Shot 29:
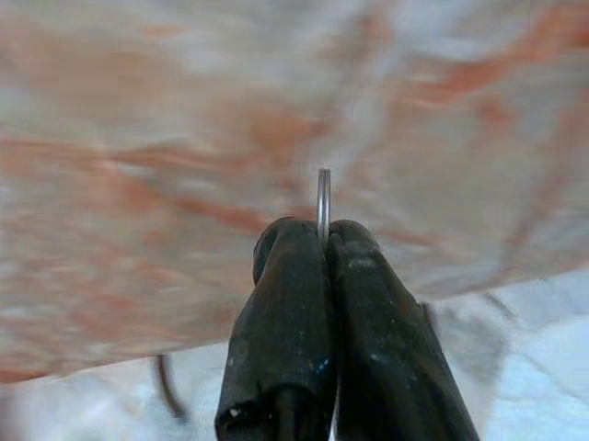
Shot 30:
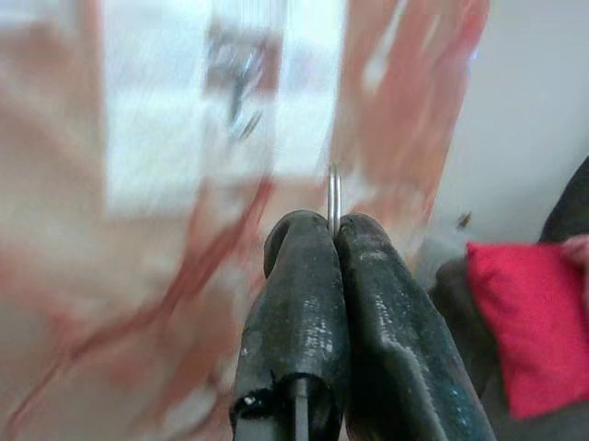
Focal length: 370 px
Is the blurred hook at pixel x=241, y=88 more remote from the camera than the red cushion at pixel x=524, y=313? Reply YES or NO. NO
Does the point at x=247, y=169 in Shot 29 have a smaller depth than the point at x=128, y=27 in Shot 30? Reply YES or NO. NO
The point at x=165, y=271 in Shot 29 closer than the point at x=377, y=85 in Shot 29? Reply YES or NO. NO
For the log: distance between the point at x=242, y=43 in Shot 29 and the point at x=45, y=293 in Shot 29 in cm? 34 cm
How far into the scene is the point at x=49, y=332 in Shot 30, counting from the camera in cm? 13 cm
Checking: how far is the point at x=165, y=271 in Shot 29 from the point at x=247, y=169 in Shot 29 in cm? 18 cm
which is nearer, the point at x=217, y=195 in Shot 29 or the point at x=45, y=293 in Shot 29 the point at x=217, y=195 in Shot 29
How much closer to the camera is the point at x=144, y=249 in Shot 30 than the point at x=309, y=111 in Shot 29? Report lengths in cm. 10 cm
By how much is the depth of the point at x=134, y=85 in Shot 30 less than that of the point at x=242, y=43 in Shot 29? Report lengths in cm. 7 cm
